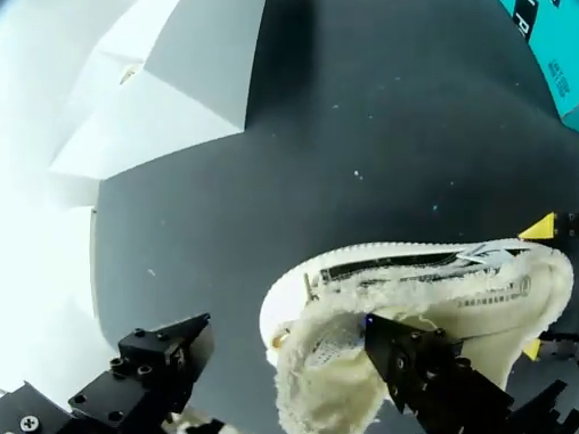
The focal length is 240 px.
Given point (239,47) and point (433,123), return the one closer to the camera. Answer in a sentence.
Comparing point (239,47) with point (433,123), the nearer to the camera is point (433,123).
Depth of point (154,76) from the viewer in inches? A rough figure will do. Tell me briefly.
Point (154,76) is at a depth of 5 inches.
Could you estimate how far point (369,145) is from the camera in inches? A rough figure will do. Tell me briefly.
The range from the camera to point (369,145) is 8 inches.
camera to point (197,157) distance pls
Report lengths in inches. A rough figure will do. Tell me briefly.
The picture puts point (197,157) at a depth of 11 inches.
